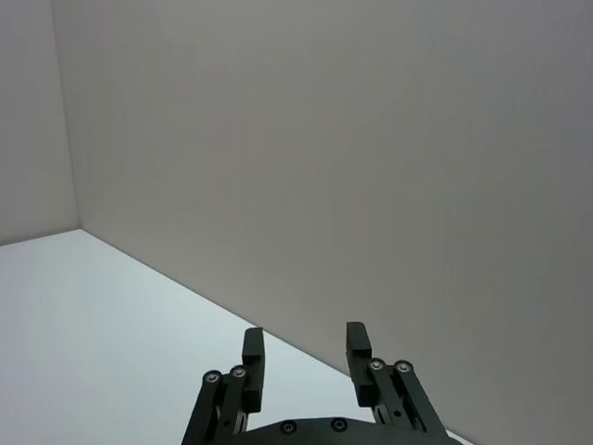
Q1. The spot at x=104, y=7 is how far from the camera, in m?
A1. 0.550 m

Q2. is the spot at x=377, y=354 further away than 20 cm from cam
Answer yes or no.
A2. Yes

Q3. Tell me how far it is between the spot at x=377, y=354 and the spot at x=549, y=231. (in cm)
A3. 20.8 cm

